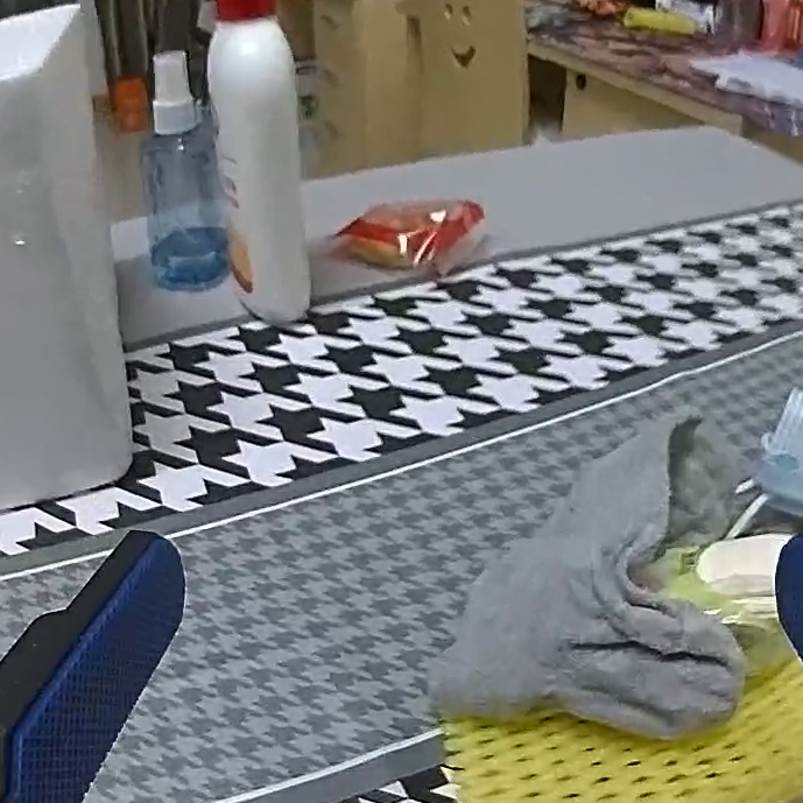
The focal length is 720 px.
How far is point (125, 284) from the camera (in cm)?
37.8
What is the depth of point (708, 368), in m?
0.330
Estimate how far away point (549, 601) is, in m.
0.161
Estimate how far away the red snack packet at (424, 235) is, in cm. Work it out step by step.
True size ~ 8.0 cm
Endpoints: (335, 239), (476, 234)
Apparent size = sqrt((476 - 335)**2 + (239 - 234)**2) = 141 px
Distance from the camera = focal length * true size / apparent size = 720 * 8.0 / 141 = 40.9 cm
